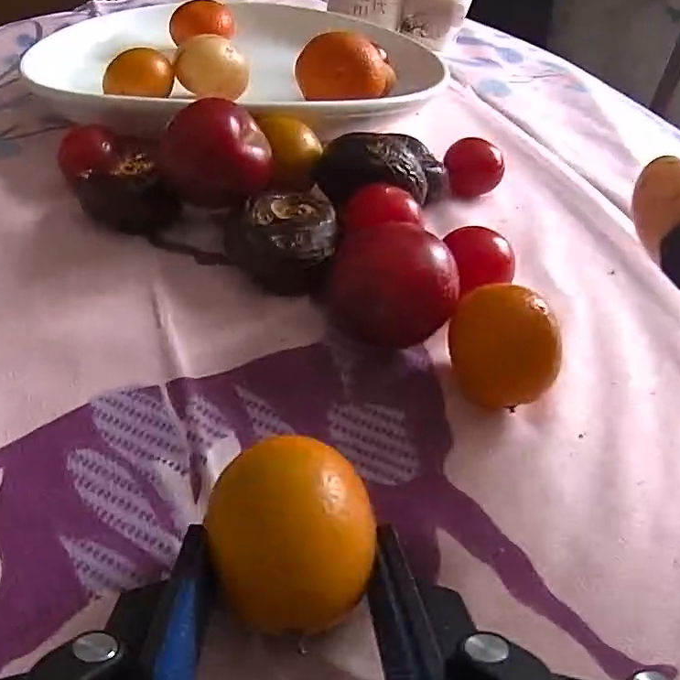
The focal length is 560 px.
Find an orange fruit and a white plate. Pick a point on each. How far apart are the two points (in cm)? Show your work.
Orange fruit: at (288, 518), depth: about 10.1 cm
White plate: at (65, 63), depth: about 28.8 cm
Difference in the image plane: about 27.5 cm
Depth difference = 28.8 - 10.1 = 18.7 cm
Distance = sqrt(difference in the image plane^2 + depth difference^2) = sqrt(27.5^2 + 18.7^2) = 33.3 cm
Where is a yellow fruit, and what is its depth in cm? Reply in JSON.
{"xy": [670, 196], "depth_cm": 12.1}
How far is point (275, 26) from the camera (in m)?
0.367
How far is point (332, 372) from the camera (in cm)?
16.9
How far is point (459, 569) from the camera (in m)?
0.131
